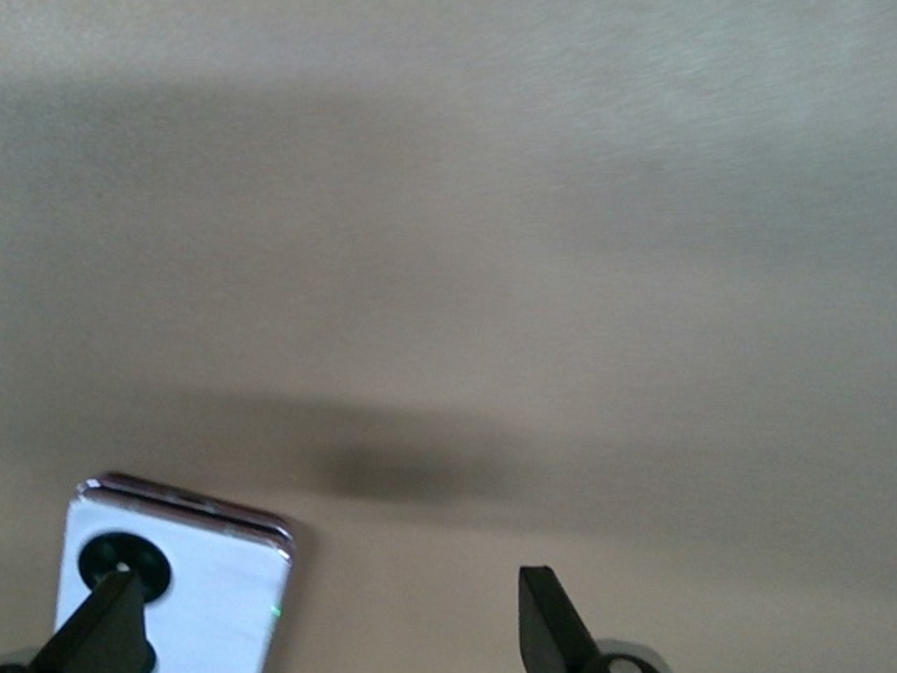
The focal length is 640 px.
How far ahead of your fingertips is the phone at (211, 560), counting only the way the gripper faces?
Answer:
~4.0 cm
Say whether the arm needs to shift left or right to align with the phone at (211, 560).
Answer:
Left
